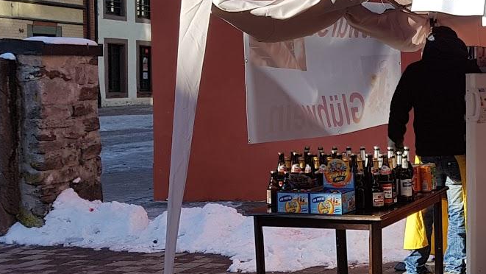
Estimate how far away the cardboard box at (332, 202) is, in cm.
543.0
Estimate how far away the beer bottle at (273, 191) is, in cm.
559.4
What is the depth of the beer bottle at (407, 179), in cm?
599.2
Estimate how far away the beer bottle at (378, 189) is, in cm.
559.0
